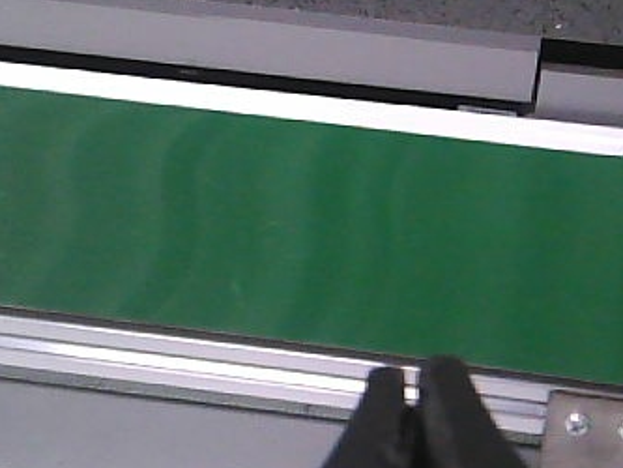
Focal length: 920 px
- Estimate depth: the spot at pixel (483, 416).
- ~10 centimeters
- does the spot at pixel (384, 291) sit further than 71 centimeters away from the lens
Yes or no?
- no
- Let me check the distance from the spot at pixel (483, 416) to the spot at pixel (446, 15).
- ~48 centimeters
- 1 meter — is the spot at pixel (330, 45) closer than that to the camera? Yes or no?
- yes
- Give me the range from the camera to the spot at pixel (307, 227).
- ~34 centimeters
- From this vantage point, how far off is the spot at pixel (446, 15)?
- ~55 centimeters
